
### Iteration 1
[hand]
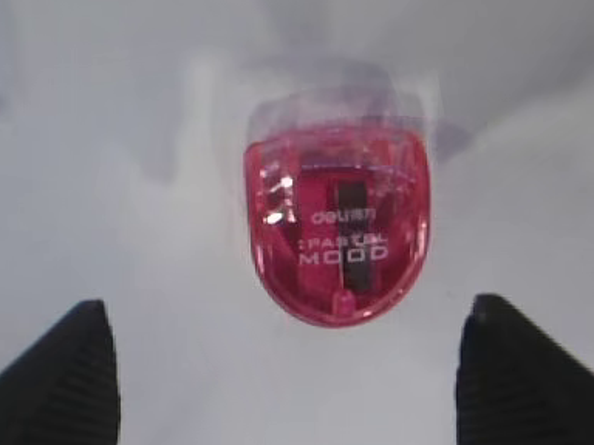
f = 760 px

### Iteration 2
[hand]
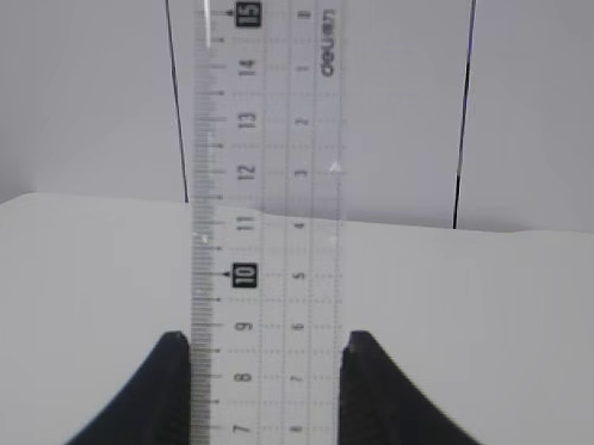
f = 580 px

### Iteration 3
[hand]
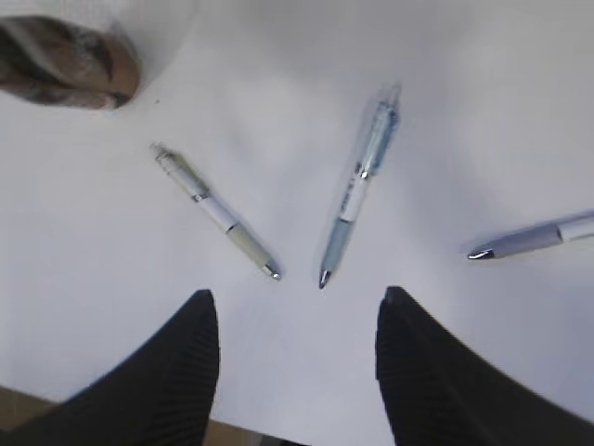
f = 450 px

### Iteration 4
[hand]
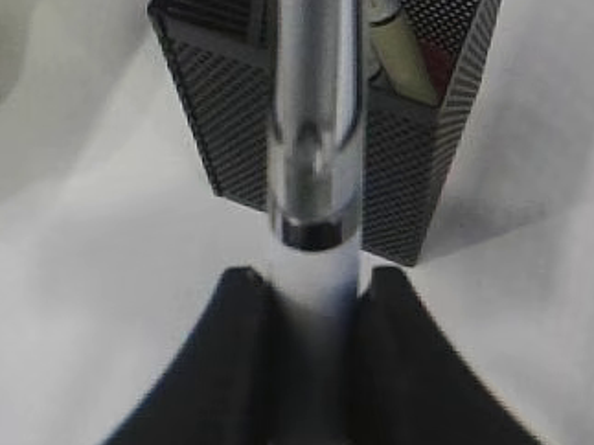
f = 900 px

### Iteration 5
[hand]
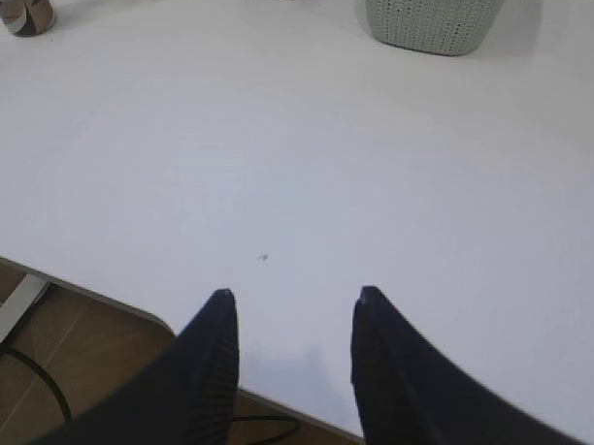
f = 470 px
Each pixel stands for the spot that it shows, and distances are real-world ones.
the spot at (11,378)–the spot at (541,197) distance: 112.1 cm.
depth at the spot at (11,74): 52.2 cm.
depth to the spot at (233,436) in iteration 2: 11.7 cm.
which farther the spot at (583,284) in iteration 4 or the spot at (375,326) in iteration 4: The spot at (583,284) in iteration 4.
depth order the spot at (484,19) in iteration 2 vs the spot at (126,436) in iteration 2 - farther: The spot at (484,19) in iteration 2.
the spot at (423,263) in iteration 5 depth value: 37.4 cm.
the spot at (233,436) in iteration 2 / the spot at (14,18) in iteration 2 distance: 94.3 cm.
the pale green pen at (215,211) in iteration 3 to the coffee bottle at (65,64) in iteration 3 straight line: 14.1 cm.
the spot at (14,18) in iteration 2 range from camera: 88.4 cm.
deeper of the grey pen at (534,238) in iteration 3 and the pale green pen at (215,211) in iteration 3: The pale green pen.
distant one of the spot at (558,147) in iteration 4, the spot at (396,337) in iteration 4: The spot at (558,147) in iteration 4.
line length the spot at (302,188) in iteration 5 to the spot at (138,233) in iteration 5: 14.4 cm.
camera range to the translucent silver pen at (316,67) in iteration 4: 8.2 cm.
